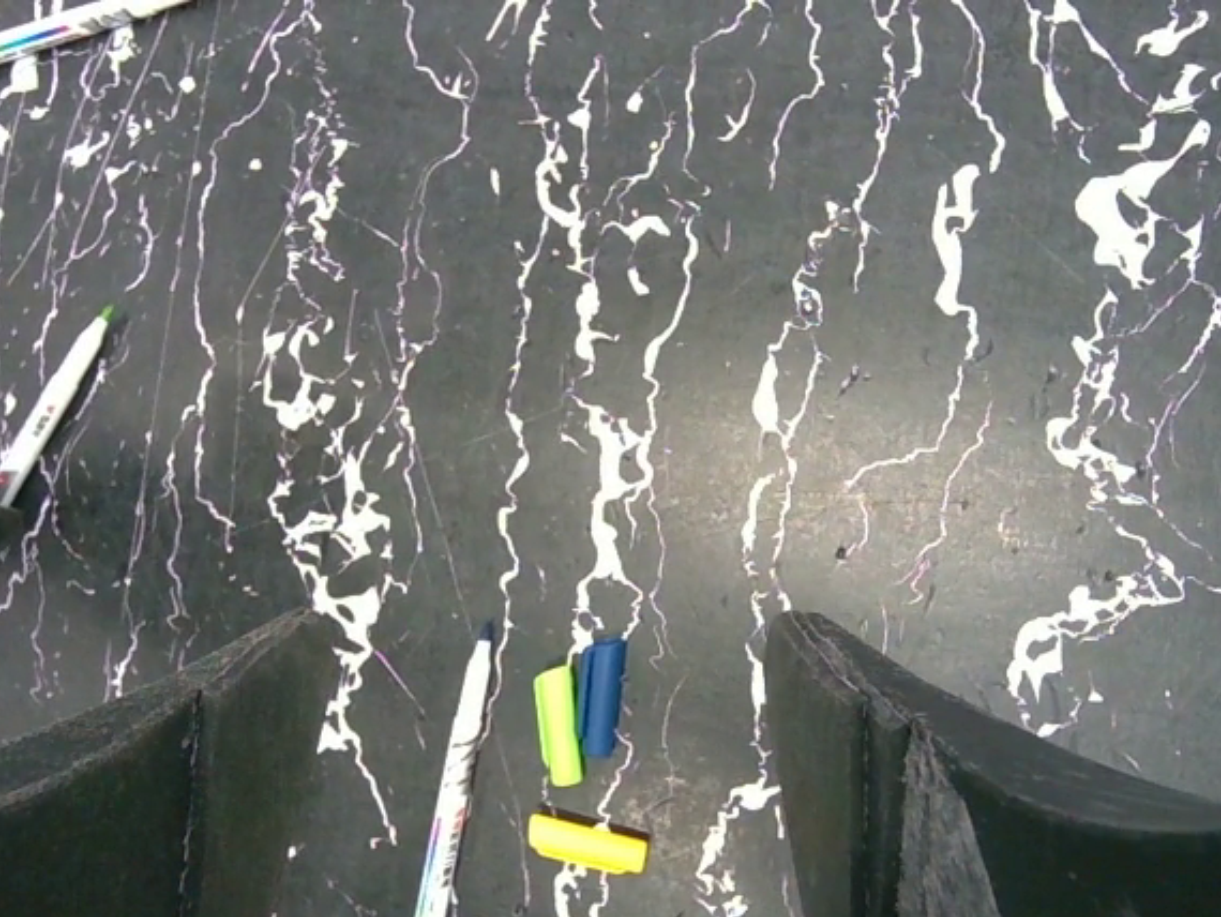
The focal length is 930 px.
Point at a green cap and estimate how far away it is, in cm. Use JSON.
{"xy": [555, 727], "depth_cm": 33.0}
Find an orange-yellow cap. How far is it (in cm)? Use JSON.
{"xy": [588, 843], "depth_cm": 32.4}
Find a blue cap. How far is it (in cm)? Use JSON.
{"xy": [600, 695], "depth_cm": 32.6}
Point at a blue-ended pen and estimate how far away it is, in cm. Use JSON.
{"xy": [450, 804], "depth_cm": 33.6}
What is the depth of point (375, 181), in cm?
36.2
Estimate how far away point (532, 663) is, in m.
0.341
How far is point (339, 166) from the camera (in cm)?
36.5
